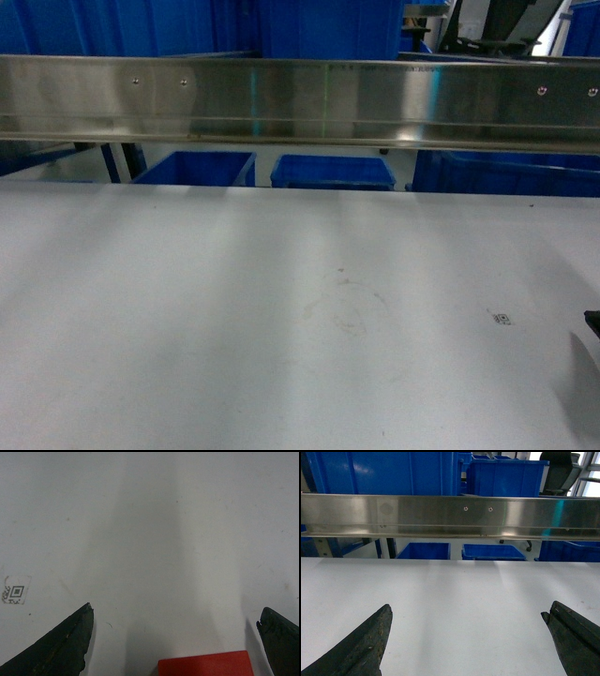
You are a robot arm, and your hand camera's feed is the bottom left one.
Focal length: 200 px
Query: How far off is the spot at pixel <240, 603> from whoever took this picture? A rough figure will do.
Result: Somewhere near 0.12 metres.
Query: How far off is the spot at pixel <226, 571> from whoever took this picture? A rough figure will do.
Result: Somewhere near 0.13 metres.
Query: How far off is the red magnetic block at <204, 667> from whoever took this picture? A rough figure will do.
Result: Somewhere near 0.08 metres.
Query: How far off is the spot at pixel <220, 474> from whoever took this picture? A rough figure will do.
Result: Somewhere near 0.17 metres.
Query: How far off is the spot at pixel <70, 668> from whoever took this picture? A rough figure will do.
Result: Somewhere near 0.08 metres.
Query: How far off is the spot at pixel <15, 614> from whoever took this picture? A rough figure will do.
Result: Somewhere near 0.13 metres.
